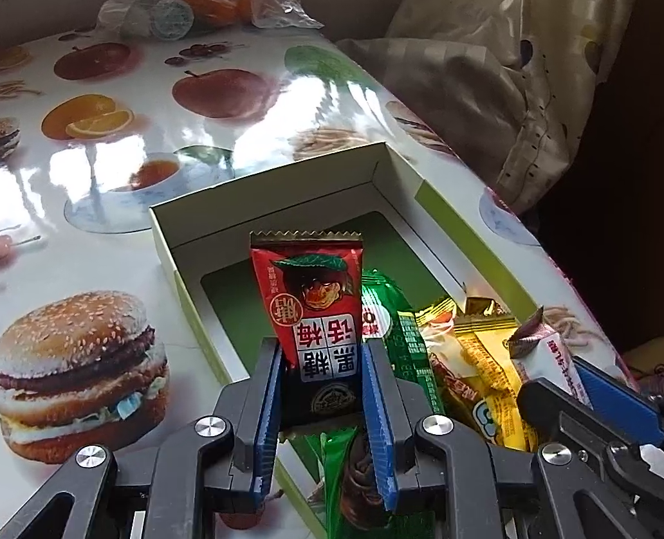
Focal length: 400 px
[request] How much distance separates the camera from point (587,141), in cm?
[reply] 61.7 cm, roughly.
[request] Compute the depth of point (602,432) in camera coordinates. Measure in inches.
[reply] About 4.0 in.
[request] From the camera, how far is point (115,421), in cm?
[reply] Depth: 14.6 cm.
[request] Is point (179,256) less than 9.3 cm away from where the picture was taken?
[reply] no
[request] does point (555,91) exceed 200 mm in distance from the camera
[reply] yes
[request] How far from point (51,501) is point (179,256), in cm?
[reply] The distance is about 15.5 cm.
